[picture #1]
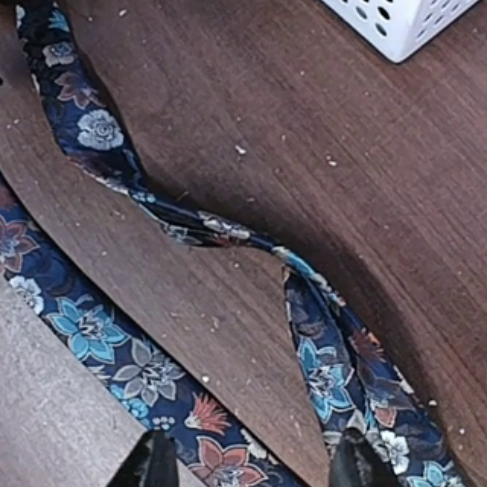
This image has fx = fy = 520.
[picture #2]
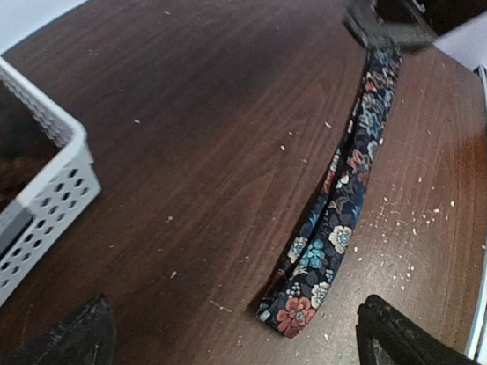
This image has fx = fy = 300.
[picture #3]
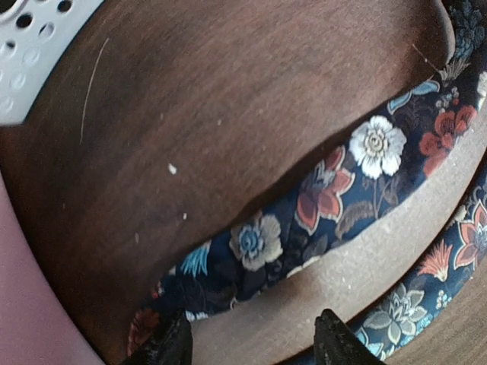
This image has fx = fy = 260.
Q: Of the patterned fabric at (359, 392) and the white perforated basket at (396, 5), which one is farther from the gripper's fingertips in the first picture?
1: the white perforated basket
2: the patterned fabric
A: 1
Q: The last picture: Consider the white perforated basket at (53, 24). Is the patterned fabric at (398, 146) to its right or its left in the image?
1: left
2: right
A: 2
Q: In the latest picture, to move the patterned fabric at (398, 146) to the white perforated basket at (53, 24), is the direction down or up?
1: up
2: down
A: 1
